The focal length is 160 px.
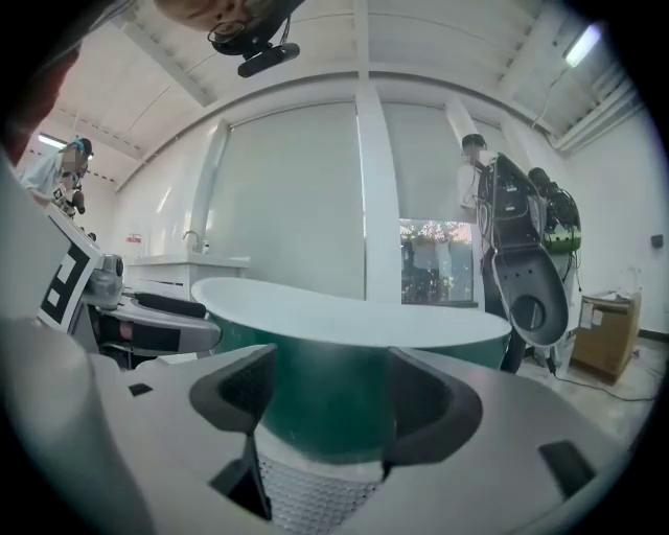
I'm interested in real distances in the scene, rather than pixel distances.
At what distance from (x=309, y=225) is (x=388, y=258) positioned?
0.597 metres

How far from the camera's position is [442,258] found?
3.471 feet

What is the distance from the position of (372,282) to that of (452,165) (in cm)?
121.7

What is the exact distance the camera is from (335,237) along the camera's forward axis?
3.590 ft

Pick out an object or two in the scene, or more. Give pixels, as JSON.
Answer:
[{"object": "tub wall", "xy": [335, 396]}, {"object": "mat", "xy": [314, 491]}]

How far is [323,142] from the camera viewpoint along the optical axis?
1.101 meters

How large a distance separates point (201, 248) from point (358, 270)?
1380 millimetres

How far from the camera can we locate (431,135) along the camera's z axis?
3.349 ft

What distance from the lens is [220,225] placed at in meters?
1.192

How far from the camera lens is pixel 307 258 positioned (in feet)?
3.654

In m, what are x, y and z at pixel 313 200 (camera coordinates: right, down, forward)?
(-0.159, -0.514, 1.109)

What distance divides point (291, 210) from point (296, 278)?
20.14 inches

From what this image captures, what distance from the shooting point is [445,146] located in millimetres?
1008

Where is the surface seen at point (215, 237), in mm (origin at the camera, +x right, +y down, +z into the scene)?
(-1052, -282, 1196)

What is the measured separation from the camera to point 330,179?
1.096 metres
